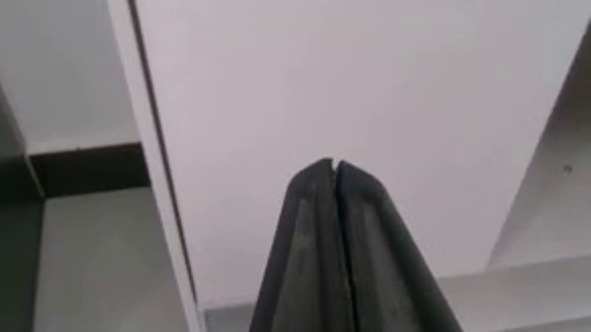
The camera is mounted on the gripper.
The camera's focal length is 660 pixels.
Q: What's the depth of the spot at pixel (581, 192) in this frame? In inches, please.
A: 21.6 in.
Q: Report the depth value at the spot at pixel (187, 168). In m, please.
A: 0.365 m.
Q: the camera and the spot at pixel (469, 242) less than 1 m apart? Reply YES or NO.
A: YES.
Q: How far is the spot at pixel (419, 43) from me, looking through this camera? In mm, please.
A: 327 mm.
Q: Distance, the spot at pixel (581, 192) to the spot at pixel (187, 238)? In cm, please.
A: 33.6 cm.
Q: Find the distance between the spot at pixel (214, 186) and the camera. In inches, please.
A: 14.9 in.
